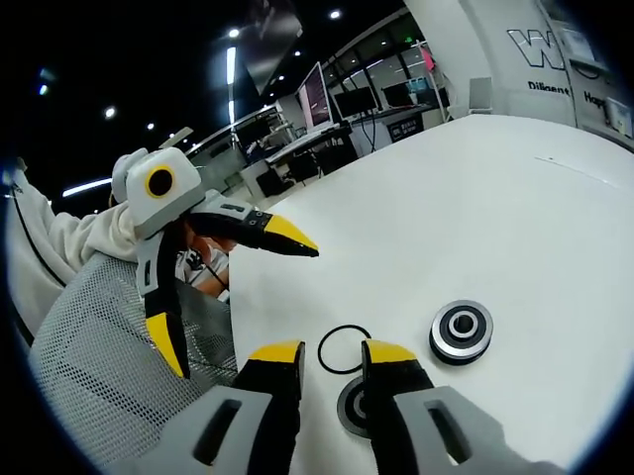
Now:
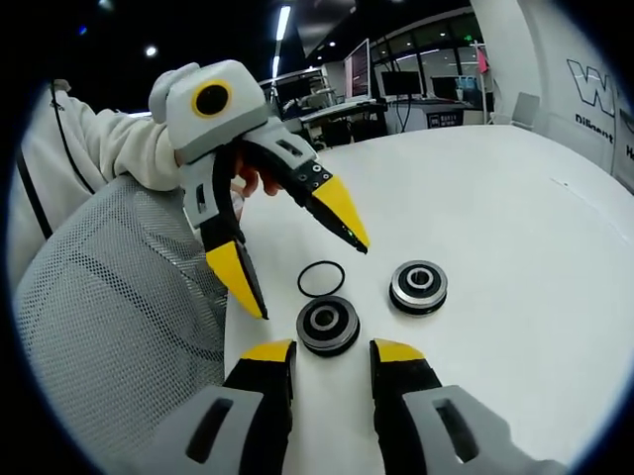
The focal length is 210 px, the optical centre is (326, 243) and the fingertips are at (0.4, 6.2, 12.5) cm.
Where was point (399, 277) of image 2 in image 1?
[440, 325]
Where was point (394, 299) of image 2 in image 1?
[437, 351]
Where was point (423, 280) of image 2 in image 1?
[468, 326]
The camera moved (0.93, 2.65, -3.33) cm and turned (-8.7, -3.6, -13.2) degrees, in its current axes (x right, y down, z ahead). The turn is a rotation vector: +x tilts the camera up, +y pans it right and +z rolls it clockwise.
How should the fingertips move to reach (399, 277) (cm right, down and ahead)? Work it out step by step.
In image 1: (440, 325)
Lens distortion: too large to triangulate
Estimated depth ≈ 14.5 cm
Right of the camera ≈ 5.3 cm
Down from the camera ≈ 2.5 cm
From the fingertips = (right, down, depth) - fingertips = (5.3, 2.5, 14.5) - (0.4, 6.2, 12.5) = (4.9, -3.7, 2.0) cm
Would closing now pinch that exact spot? no
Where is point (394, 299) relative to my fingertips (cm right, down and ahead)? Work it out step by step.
In image 1: (437, 351)
Lens distortion: too large to triangulate
Estimated depth ≈ 13.8 cm
Right of the camera ≈ 4.8 cm
Down from the camera ≈ 3.9 cm
From the fingertips = (right, down, depth) - fingertips = (4.8, 3.9, 13.8) - (0.4, 6.2, 12.5) = (4.4, -2.3, 1.3) cm
Would closing now pinch that exact spot? no
